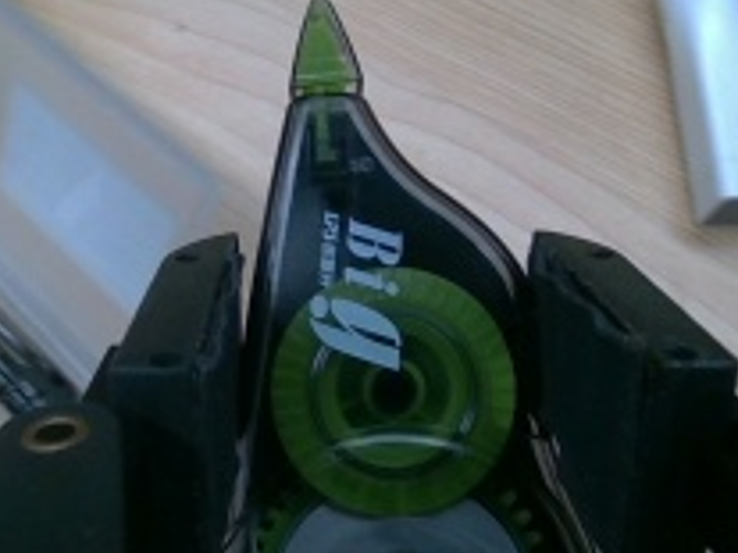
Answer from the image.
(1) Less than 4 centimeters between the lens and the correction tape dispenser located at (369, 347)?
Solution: no
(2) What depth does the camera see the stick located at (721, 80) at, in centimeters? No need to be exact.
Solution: 22 centimeters
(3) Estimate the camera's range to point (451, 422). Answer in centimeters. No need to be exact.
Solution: 9 centimeters
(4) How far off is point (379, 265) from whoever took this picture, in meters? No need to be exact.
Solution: 0.09 meters
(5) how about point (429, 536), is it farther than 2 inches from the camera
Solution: yes
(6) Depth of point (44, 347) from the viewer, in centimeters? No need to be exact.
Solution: 21 centimeters
